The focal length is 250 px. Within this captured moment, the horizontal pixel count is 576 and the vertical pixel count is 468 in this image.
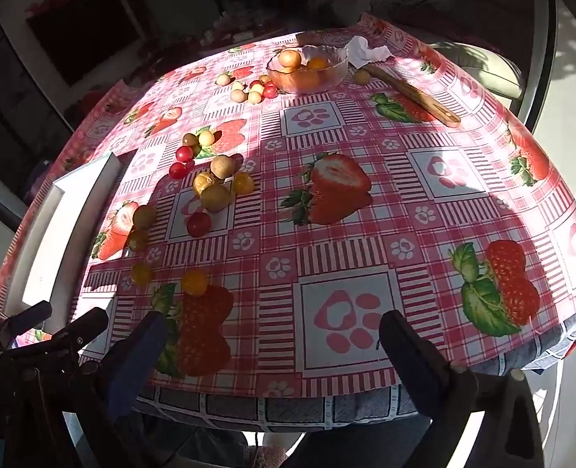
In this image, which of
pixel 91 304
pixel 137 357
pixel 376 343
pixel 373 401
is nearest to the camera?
pixel 137 357

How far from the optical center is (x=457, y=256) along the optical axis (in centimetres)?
16.1

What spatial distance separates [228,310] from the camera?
178 mm

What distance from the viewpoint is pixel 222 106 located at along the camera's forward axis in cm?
35.9

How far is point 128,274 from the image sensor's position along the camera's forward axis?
0.704 ft

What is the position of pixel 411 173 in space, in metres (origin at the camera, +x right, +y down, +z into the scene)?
(0.117, -0.057, 0.212)

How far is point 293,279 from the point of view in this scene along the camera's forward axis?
0.181m

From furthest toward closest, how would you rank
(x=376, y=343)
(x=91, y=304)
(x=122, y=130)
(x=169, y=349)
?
(x=122, y=130), (x=91, y=304), (x=169, y=349), (x=376, y=343)

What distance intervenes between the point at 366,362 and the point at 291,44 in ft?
2.166

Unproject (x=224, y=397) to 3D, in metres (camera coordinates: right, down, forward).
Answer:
(-0.040, 0.108, 0.137)

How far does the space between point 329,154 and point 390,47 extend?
0.375 meters

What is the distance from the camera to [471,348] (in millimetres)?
122

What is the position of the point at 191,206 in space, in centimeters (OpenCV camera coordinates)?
(-9.9, -2.9, 24.5)

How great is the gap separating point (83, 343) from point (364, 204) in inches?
9.30

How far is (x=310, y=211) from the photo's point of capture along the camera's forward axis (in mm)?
211

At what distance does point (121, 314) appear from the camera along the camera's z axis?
192 mm

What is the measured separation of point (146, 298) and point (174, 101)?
1.363ft

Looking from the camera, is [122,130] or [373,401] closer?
[373,401]

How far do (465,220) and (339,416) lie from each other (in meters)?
0.178

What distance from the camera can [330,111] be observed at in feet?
0.943

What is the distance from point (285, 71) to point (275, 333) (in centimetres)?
34.6

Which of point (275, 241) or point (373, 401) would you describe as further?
point (275, 241)
